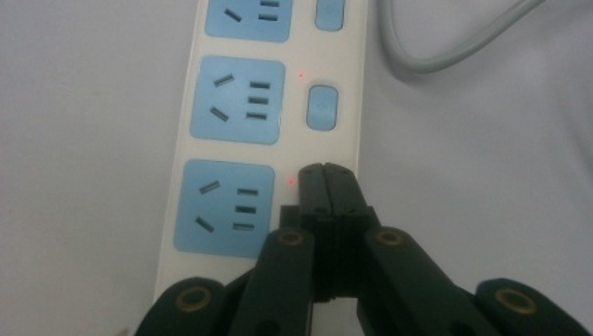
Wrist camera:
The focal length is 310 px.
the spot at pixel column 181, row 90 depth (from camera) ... 0.149m
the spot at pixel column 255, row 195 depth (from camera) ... 0.113m
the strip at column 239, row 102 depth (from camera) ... 0.118m
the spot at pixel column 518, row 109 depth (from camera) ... 0.151m
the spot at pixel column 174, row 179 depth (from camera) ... 0.113m
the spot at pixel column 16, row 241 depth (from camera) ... 0.137m
